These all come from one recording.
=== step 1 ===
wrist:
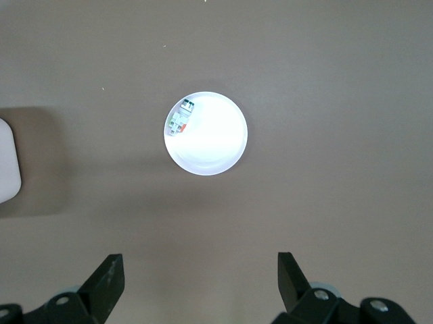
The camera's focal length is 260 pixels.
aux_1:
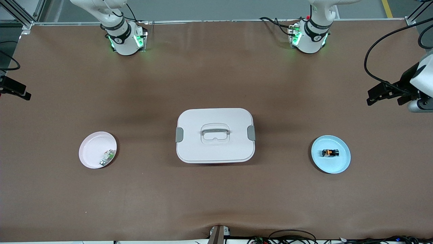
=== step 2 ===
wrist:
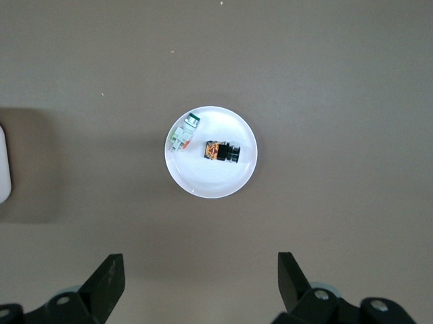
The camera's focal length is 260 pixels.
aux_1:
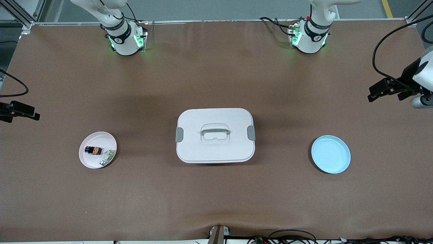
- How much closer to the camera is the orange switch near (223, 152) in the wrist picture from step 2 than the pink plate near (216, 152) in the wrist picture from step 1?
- 0.093m
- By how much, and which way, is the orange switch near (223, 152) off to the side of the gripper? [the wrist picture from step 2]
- right by 0.025m
